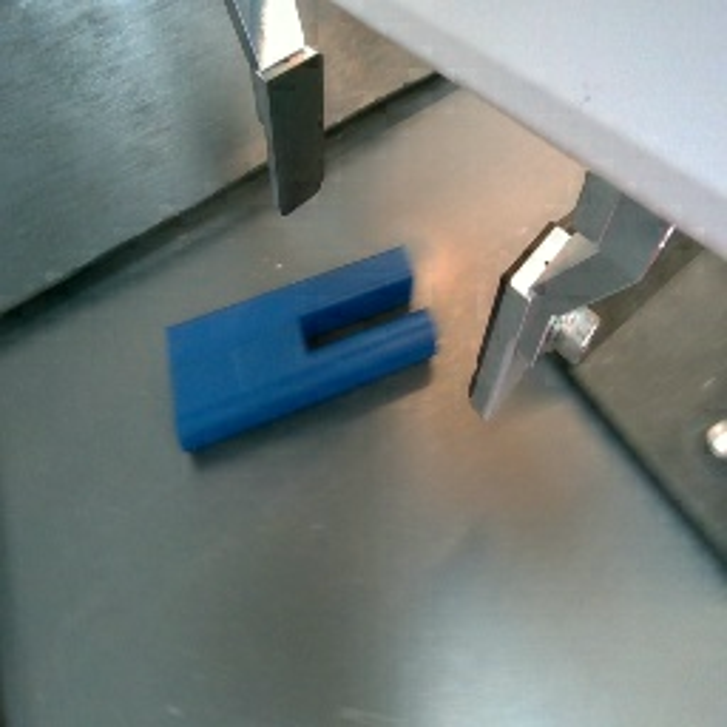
How far into the scene is the dark bench at (342,597), counting from the camera? Reply in plain English.
5.7in.
What's the camera depth reading for the spot at (526,416)? Reply in plain English.
It's about 6.7in away.
In terms of distance to the camera, which is greater: the spot at (401,438) or the spot at (220,614)? Reply in plain English.
I'd go with the spot at (401,438).
In the actual world, the dark bench at (342,597) is how far from the spot at (526,416)? Reply in plain English.
Around 3.4in, point to point.
What distance is there between the spot at (617,265) and the spot at (220,614)? Reply in plain English.
About 5.3in, straight-line.
How far off is the spot at (603,543) from whoever took this picture? Reply in plain English.
About 5.9in.
ok so the spot at (617,265) and the spot at (239,194), which one is further away from the camera in this shot
Reply in plain English.
It would be the spot at (239,194).
